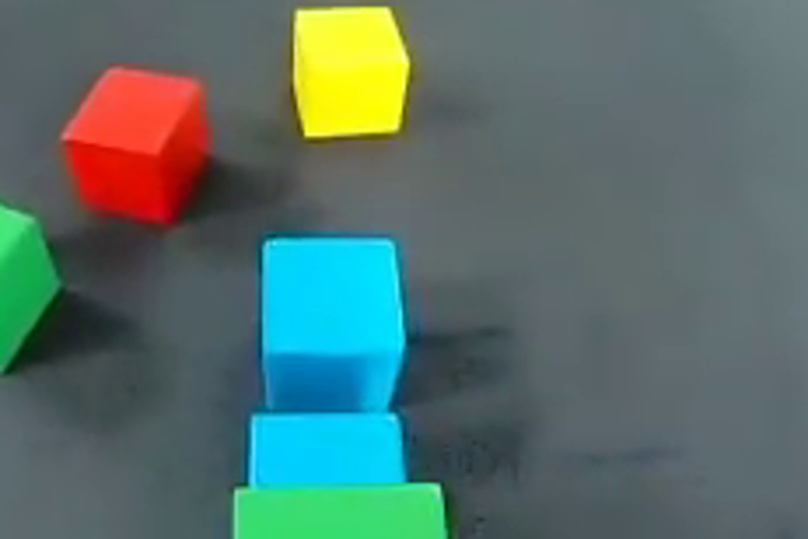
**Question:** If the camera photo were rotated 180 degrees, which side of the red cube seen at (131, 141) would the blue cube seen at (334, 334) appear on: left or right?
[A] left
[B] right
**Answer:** A

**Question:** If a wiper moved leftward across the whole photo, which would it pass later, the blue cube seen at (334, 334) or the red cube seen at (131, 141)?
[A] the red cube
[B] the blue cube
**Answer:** A

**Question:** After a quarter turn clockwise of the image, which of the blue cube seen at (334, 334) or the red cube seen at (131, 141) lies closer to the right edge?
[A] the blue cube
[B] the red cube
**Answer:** B

